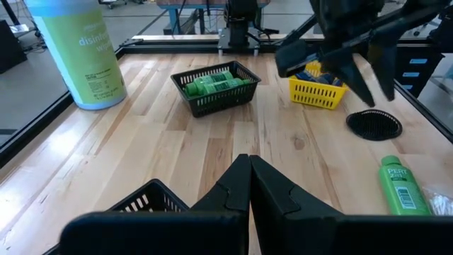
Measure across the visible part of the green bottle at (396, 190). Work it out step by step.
Actual span ≈ 4.3 cm
Opposite edges: (385, 196), (415, 182)
Span in the image = √((415 − 385)² + (196 − 182)²) = 33 px
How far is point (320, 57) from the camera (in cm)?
26.8
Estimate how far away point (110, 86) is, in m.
0.466
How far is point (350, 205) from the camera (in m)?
0.290
